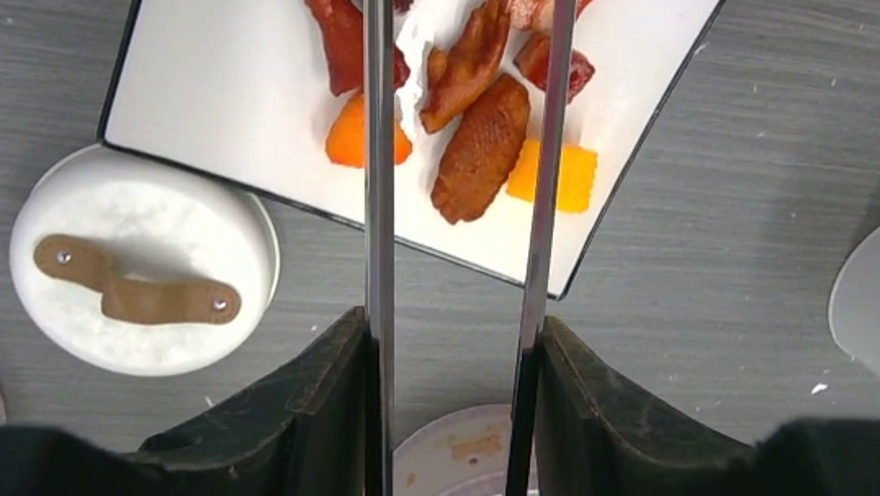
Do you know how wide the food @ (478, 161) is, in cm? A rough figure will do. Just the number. 3
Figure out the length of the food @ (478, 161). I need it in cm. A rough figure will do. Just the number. 7
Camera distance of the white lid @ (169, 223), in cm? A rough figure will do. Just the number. 26
